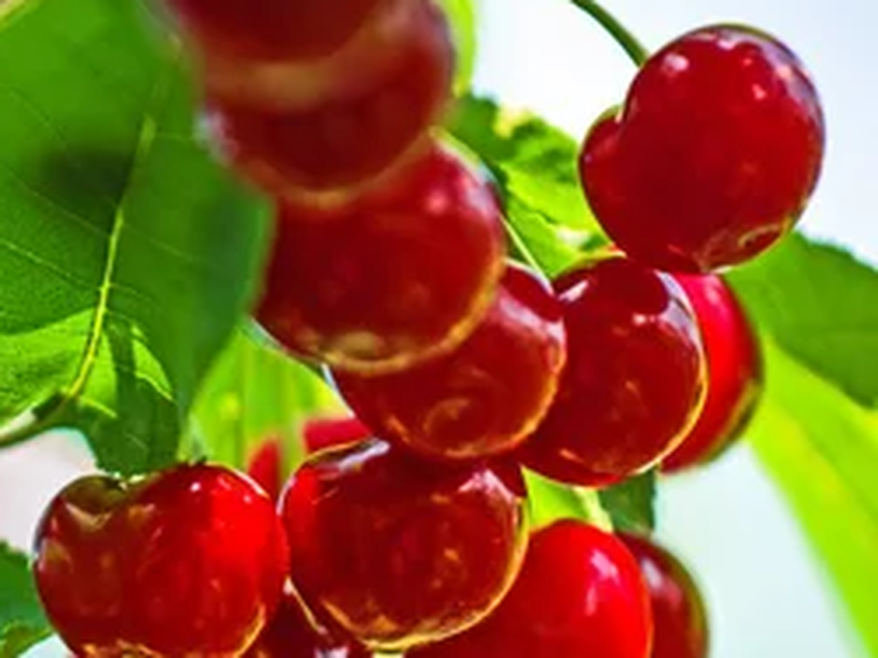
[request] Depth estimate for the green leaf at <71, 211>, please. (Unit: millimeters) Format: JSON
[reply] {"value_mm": 391}
